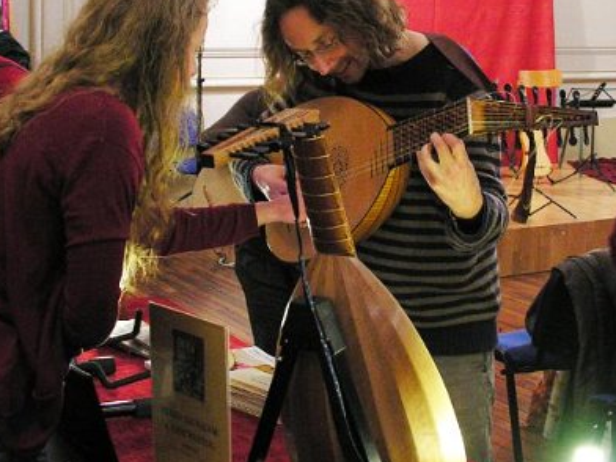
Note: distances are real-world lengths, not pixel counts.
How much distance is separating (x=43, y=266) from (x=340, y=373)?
1.38ft

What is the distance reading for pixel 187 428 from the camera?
1.81 m

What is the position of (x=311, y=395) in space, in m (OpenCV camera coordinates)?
(0.01, 0.21, 1.46)

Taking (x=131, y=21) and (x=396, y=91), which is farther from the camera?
(x=396, y=91)

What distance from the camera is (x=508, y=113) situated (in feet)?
6.36

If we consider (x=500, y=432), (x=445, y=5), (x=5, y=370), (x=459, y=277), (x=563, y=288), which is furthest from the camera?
(x=445, y=5)

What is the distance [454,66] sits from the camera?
2100 mm

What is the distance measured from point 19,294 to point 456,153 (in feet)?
2.45

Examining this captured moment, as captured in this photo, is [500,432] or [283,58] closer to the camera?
[283,58]

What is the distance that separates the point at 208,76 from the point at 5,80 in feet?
14.7

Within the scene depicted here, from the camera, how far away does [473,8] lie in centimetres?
879

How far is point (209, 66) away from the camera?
802cm

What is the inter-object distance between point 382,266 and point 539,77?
6867mm

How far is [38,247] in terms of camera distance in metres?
1.49

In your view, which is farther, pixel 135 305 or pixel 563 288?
pixel 135 305

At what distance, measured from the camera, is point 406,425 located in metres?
1.42

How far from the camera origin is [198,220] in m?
1.91

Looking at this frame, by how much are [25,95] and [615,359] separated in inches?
91.1

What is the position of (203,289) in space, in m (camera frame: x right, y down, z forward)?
(-0.58, 0.32, 6.31)

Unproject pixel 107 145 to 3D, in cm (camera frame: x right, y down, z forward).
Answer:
(-26, -11, 146)

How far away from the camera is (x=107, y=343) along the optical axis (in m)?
2.65

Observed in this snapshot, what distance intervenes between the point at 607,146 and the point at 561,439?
21.5 feet

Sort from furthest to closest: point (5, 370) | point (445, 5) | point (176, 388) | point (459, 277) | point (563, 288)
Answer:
point (445, 5) → point (563, 288) → point (459, 277) → point (176, 388) → point (5, 370)
